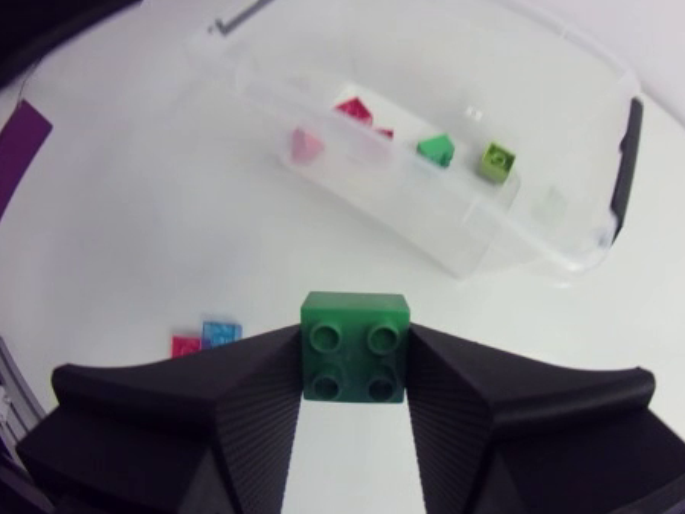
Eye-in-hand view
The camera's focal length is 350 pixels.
What is the depth value of the spot at (92, 57)? No need to be exact. Answer: 45 centimeters
Please compare the spot at (287, 83) and the spot at (122, 20) and say which is nearer to the camera. Answer: The spot at (287, 83)
Can you tell how far the spot at (444, 118) is from the camera? No need to be exact. Answer: 33 centimeters
What depth does the camera see the spot at (272, 440) at? No need to be exact. Answer: 7 centimeters
Checking: how far is the spot at (136, 314) from my camera right now? No need to be exact. Answer: 32 centimeters
How far is the spot at (368, 411) from where the picture was taken? No need to be exact. Answer: 28 centimeters
